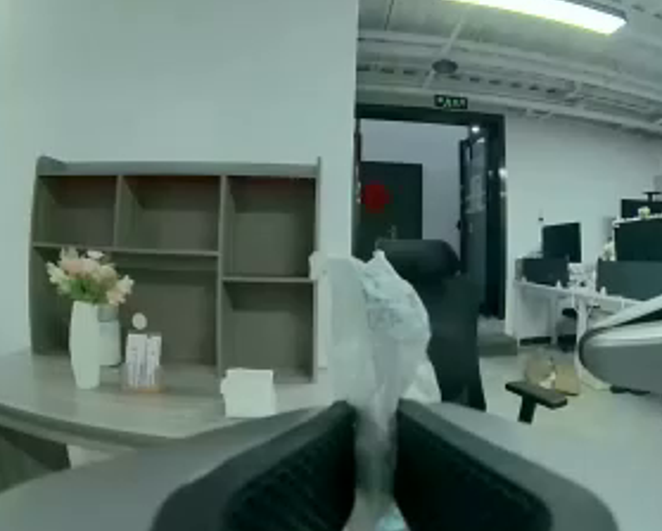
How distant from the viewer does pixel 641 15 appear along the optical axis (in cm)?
161.3

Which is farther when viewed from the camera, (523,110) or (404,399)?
(523,110)

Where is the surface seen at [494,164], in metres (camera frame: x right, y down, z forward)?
(1.727, -1.051, 3.430)

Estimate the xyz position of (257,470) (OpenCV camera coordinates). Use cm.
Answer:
(-1.6, 4.3, 7.1)

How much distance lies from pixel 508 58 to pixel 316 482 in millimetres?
3211

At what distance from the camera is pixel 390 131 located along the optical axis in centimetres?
365.0

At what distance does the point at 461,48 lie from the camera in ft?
7.694

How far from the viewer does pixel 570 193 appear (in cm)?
332.8

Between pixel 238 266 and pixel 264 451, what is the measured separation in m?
0.987

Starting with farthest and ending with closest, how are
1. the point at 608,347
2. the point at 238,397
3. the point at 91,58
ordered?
the point at 91,58 → the point at 238,397 → the point at 608,347

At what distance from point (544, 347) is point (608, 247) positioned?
4.994 feet

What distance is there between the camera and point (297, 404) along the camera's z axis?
0.795 meters

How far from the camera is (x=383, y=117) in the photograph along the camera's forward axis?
3389mm

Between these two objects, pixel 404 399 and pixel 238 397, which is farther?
pixel 238 397

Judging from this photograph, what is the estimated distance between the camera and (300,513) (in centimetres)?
8.0

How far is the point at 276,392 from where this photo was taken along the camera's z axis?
2.810 feet

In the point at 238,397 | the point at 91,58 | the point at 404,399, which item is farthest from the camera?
the point at 91,58

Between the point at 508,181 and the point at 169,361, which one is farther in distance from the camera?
the point at 508,181

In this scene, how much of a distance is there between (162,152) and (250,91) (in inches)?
13.06

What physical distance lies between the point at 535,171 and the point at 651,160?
1748 mm

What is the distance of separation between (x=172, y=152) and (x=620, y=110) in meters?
4.423

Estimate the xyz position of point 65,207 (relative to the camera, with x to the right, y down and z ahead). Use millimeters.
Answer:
(-859, -167, 1017)

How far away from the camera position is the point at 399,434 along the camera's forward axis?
0.102 m
